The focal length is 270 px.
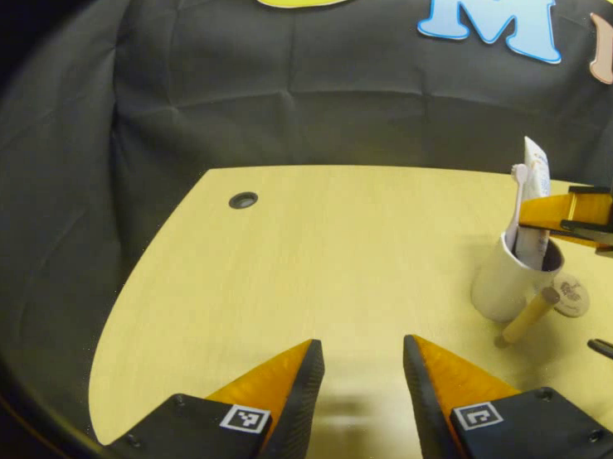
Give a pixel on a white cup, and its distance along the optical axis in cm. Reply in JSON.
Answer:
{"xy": [500, 290], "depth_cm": 23.4}

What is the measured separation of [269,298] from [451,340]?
236 mm

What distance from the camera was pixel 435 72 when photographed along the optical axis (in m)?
0.46

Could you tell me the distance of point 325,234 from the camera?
0.43 meters

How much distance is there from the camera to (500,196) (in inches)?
18.93

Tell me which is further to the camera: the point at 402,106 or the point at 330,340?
the point at 402,106

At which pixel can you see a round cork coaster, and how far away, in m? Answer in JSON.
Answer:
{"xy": [571, 295], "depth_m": 0.238}

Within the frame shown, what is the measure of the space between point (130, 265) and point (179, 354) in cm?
99.5

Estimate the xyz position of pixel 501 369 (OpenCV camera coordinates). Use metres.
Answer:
(0.213, 0.190, 0.199)

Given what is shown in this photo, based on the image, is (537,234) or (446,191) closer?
(537,234)

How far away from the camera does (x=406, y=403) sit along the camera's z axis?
19.9 centimetres

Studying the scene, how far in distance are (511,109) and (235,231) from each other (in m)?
0.74

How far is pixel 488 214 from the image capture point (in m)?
0.43

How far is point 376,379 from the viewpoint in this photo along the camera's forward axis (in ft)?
0.75

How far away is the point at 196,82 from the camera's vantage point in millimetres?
571

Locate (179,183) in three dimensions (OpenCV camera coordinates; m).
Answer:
(-0.443, -0.173, 0.822)

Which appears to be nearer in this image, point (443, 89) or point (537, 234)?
point (537, 234)

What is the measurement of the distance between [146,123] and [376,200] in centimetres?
75.9

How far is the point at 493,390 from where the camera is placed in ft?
0.21

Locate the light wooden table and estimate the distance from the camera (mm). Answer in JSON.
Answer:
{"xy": [323, 256], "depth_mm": 389}

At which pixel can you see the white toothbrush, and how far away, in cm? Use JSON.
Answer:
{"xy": [519, 176], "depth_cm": 21.0}
